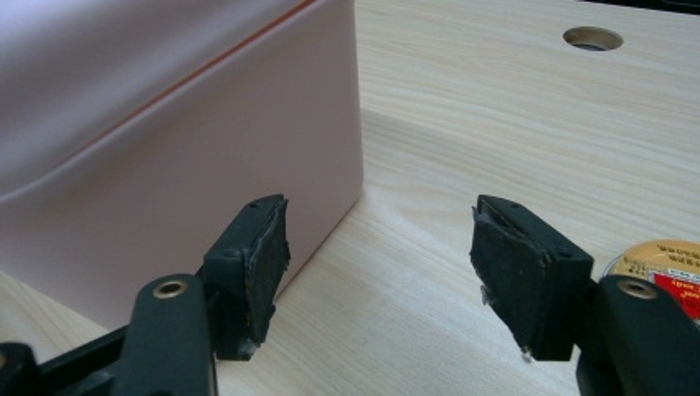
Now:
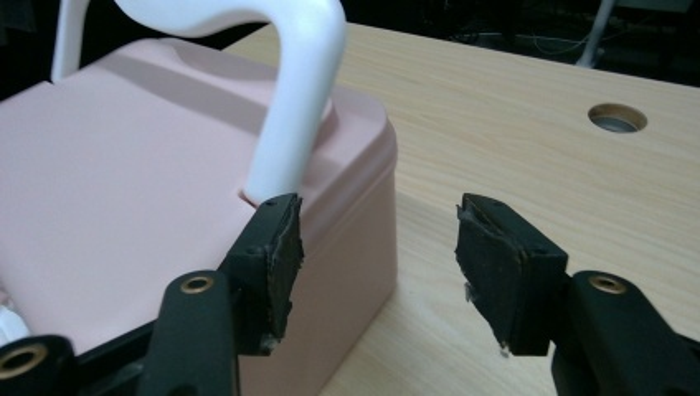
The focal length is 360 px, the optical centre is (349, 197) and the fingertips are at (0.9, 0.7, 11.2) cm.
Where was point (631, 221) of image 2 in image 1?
[612, 126]
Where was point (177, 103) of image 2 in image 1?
out of view
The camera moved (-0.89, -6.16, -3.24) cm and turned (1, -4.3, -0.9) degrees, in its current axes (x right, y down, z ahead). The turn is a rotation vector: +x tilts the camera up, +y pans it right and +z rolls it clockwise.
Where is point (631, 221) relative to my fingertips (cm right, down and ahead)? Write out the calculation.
Same point in image 1: (612, 126)
Lens distortion: small
Without the rotation = (612, 126) rotated by (-1, 4.3, 0.9) degrees = (656, 133)
Shift in y = 133 − 221 = -88 px
Pixels from centre = 133 − 197 = -64 px
Depth = (focal length × move down − pixels from centre × move ahead) / shift = (360 × (-6.16) − (-64) × (-3.24)) / (-88) = (-2217.6 − 207.36) / (-88) = -2424.96 / (-88) = 27.6 cm
Right of the camera ≈ 21.9 cm
Down from the camera ≈ 1.9 cm
Offset = (right, down, depth) − fingertips = (21.9, 1.9, 27.6) − (0.9, 0.7, 11.2) = (21.0, 1.2, 16.4) cm
Would the fingertips close on that exact spot? no
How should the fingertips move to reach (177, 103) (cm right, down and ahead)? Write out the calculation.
Same point in image 1: out of view, so can't triangulate
Depth ≈ 20.3 cm
Right of the camera = (x − centre x) × depth / focal length = (177 − 349) × 20.3 / 360 = -9.7 cm
Down from the camera = (y − centre y) × depth / focal length = (103 − 197) × 20.3 / 360 = -5.3 cm
Offset = (right, down, depth) − fingertips = (-9.7, -5.3, 20.3) − (0.9, 0.7, 11.2) = (-10.6, -6.0, 9.1) cm
Would the fingertips close on that exact spot? no
